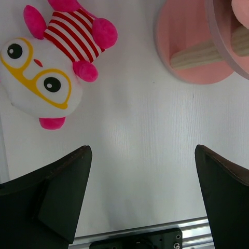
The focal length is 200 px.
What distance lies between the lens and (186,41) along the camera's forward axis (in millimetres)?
344

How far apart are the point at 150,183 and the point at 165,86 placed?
0.644 ft

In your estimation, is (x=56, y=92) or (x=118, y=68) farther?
(x=118, y=68)

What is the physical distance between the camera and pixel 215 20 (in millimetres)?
182

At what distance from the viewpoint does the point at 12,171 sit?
372mm

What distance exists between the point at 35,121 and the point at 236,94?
393mm

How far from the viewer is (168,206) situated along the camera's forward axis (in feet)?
1.395

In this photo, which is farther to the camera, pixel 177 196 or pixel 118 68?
pixel 177 196

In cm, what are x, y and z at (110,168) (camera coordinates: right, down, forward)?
(-2.7, 8.4, 39.3)

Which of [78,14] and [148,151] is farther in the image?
[148,151]

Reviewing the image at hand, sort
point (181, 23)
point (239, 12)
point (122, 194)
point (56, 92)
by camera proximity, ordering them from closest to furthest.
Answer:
1. point (239, 12)
2. point (56, 92)
3. point (181, 23)
4. point (122, 194)

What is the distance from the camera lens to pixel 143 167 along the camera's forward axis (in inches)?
15.83

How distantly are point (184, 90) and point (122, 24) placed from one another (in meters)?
0.164

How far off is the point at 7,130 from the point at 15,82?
11.8 centimetres

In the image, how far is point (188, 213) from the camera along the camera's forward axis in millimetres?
435

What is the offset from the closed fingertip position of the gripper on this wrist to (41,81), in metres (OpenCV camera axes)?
(-0.122, -0.077, 0.128)

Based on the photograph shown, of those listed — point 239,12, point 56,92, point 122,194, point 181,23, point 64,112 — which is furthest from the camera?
point 122,194

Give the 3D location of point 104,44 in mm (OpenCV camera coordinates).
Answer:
(-29, -116, 297)

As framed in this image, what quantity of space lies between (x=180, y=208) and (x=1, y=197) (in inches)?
17.08

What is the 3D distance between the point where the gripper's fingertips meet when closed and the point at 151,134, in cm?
24.7

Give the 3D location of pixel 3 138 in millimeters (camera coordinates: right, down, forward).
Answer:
(-205, 24, 361)

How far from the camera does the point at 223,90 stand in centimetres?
39.6

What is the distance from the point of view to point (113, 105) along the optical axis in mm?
373

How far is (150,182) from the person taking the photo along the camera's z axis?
40.9cm

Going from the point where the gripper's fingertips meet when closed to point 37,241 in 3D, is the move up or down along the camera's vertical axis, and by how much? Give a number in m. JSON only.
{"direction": "down", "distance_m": 0.026}

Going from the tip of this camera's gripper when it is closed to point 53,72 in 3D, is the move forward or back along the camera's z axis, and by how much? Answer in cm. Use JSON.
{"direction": "forward", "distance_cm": 13.0}

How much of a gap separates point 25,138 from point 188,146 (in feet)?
1.007
